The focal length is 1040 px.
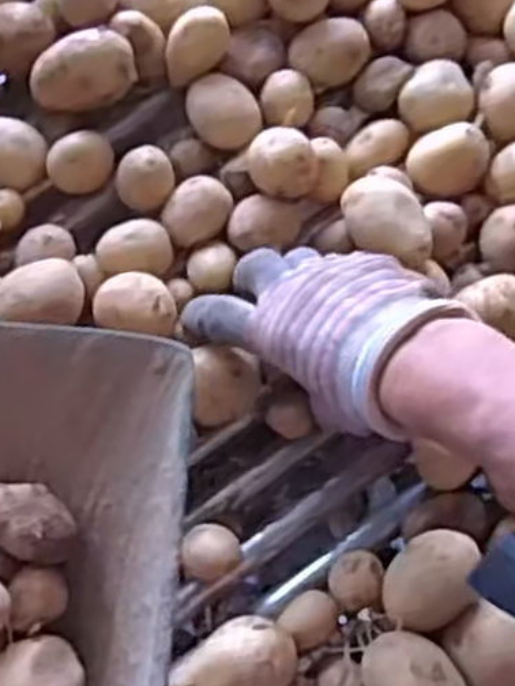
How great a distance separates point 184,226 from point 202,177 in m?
0.030

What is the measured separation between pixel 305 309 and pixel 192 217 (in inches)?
4.65

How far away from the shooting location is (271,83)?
60.1 centimetres

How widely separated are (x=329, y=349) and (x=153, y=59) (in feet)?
0.759

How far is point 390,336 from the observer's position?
46.2 centimetres

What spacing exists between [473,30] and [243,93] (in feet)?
0.484

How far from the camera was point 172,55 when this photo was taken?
1.966 ft

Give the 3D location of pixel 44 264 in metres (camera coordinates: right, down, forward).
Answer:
(-0.115, -0.042, 0.553)

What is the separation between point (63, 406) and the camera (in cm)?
45.4

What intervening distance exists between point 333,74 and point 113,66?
0.424 feet

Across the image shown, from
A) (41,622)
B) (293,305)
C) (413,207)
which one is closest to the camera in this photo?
(41,622)

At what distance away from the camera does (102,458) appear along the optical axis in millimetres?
456

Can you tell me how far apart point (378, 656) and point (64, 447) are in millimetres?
185

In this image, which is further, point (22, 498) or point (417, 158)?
point (417, 158)

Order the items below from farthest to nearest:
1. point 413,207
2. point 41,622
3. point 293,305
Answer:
point 413,207, point 293,305, point 41,622

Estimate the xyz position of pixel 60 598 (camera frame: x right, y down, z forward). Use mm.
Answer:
(-87, 113, 451)

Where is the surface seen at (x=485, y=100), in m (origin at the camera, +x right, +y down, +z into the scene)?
(0.127, -0.136, 0.599)

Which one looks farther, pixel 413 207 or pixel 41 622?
pixel 413 207

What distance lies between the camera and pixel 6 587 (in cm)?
44.3

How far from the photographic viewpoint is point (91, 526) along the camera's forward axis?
0.461 meters

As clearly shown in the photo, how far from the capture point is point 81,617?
1.521 feet

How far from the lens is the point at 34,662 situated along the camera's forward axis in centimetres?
43.0

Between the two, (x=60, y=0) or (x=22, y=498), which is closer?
(x=22, y=498)
